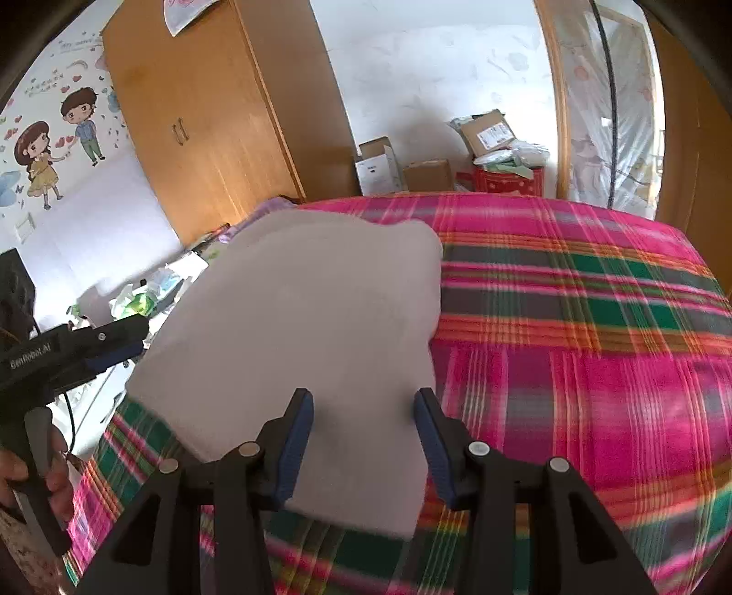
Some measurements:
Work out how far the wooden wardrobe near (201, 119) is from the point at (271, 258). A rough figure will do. 36 in.
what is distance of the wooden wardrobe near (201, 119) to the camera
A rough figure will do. 26 in.
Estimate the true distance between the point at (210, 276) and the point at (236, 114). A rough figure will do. 31 in.
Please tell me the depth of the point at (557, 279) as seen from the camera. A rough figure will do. 8 in.
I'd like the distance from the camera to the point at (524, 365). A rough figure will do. 7 in.
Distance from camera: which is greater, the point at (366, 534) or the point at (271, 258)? The point at (271, 258).
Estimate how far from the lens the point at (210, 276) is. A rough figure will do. 8 in.
